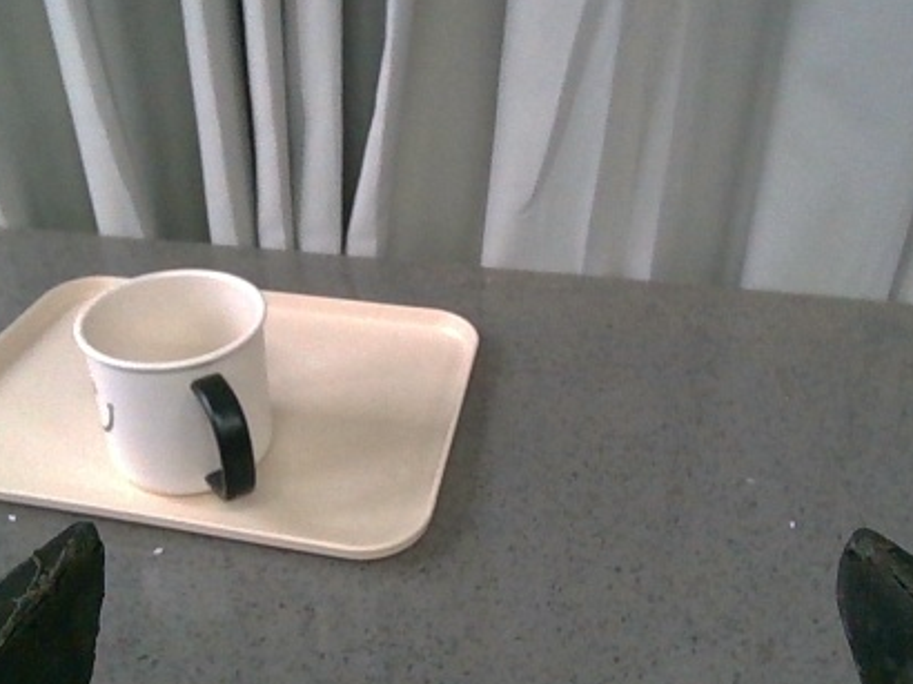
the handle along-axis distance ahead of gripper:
0.26 m
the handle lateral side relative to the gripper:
left
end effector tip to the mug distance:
0.42 m
